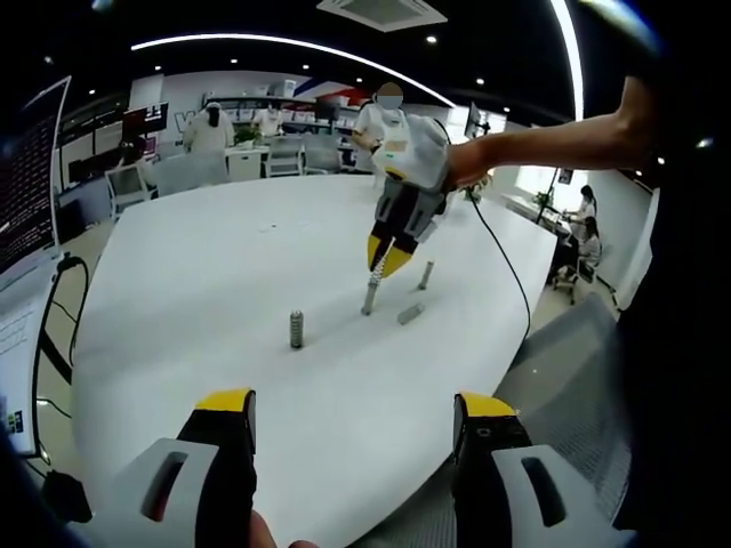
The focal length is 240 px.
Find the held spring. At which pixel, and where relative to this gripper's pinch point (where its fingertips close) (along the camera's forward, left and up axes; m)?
(371, 293), offset (0.225, -0.014, 0.046)

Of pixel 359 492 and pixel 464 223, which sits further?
pixel 464 223

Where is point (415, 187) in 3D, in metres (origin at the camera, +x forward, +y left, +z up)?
(0.277, -0.069, 0.120)

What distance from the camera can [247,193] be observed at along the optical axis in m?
0.807

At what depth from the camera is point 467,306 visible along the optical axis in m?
0.424

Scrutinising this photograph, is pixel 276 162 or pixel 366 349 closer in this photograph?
pixel 366 349

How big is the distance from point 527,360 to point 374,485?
34.2 centimetres

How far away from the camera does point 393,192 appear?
0.294 metres

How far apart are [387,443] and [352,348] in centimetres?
13.2

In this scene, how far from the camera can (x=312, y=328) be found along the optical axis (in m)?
0.322

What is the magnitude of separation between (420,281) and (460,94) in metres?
6.108

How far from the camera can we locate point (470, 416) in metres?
0.084

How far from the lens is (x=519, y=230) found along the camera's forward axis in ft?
3.610

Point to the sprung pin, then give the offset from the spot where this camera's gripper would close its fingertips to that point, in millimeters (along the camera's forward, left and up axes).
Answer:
(297, 330), offset (153, 75, 6)

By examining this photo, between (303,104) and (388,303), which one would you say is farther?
(303,104)

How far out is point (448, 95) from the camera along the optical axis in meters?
4.297

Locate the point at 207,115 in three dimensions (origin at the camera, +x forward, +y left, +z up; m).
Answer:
(1.512, 1.426, 1.583)

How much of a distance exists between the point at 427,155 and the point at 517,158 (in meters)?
0.149

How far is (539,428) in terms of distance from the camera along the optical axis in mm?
218
